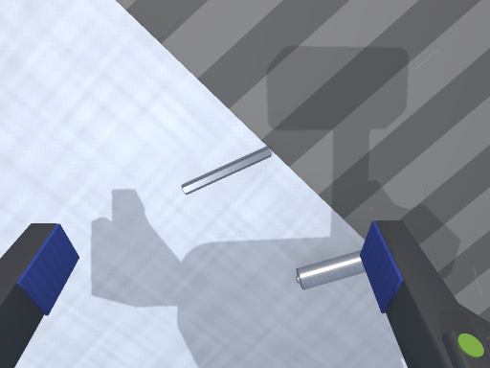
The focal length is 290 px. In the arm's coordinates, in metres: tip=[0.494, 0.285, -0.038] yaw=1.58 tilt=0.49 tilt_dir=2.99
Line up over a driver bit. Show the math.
Driver bit: pixel (226, 171)
Spot straight below the gripper: (218, 206)
Offset right in the image ≈ 0.003 m
Offset up in the image ≈ 0.018 m
Image right, in the arm's axes = (cos(yaw), sin(yaw)) = (cos(1.58), sin(1.58)) = (-0.009, 1.000)
Image up, in the arm's axes = (-sin(yaw), cos(yaw)) = (-1.000, -0.009)
Move = offset right × image right + offset up × image up = 0.003 × (-0.009, 1.000) + 0.018 × (-1.000, -0.009) = (-0.018, 0.003) m
New position = tip + move = (0.494, 0.285) + (-0.018, 0.003) = (0.476, 0.288) m
Distance to move = √((-0.018)² + 0.003²) = 0.018 m
Lined up before moving (within 0.02 m)? 0.018 < 0.02, so yes
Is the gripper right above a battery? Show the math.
Battery: pixel (329, 270)
Spot straight below the gripper: (218, 206)
Offset right in the image ≈ 0.052 m
Offset up in the image ≈ -0.030 m
Image right, in the arm's axes = (cos(yaw), sin(yaw)) = (cos(1.58), sin(1.58)) = (-0.009, 1.000)
Image up, in the arm's axes = (-sin(yaw), cos(yaw)) = (-1.000, -0.009)
Move = offset right × image right + offset up × image up = 0.052 × (-0.009, 1.000) + (-0.030) × (-1.000, -0.009) = (0.030, 0.052) m
New position = tip + move = (0.494, 0.285) + (0.030, 0.052) = (0.524, 0.337) m
Distance to move = √(0.030² + 0.052²) = 0.060 m
Lined up (within 0.02 m)? 0.060 ≥ 0.02, so no
